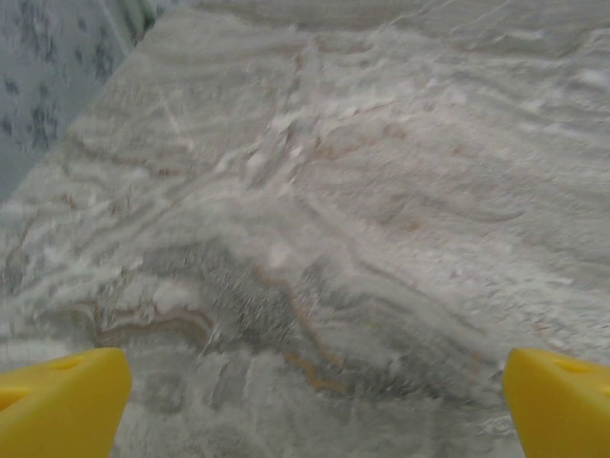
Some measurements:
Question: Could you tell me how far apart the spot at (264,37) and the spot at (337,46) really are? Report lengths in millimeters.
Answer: I get 70 mm.

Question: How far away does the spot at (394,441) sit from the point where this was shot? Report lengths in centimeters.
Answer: Approximately 12.7 cm.

